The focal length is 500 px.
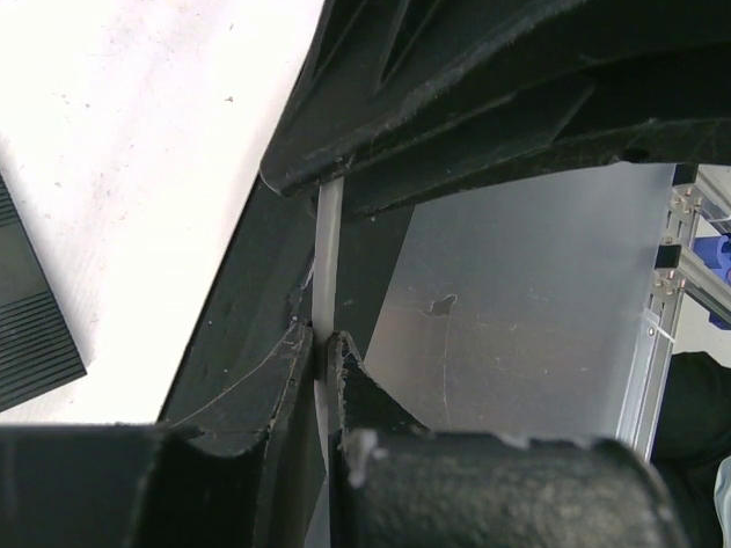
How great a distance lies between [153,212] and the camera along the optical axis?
31.1 cm

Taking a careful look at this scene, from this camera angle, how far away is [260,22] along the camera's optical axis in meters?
0.353

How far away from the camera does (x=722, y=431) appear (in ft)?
2.709

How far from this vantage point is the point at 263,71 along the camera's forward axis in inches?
13.94

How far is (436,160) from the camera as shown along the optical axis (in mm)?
121

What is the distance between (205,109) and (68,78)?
8.2 centimetres

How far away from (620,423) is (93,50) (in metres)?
0.639

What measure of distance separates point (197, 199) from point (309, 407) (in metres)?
0.242

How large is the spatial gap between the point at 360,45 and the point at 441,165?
3.3cm

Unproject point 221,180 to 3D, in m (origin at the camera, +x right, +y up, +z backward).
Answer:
(-0.098, 0.064, -0.337)

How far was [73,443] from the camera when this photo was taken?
3.2 centimetres

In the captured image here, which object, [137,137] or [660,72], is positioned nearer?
[660,72]

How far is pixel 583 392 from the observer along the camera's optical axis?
0.561 m

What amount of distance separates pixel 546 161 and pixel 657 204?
0.631 m

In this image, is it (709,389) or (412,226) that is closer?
(412,226)

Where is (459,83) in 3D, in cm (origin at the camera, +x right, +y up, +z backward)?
(1.7, 3.4, -9.2)

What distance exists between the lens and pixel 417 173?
123mm

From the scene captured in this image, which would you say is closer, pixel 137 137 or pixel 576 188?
pixel 137 137

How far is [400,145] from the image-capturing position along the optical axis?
0.111m

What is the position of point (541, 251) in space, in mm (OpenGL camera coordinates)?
(179, 22, -522)

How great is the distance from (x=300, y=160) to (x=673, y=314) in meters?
0.685

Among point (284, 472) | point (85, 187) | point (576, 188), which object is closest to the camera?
point (284, 472)

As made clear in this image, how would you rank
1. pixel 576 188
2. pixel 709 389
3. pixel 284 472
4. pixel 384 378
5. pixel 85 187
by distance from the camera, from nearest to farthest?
pixel 284 472, pixel 85 187, pixel 384 378, pixel 576 188, pixel 709 389
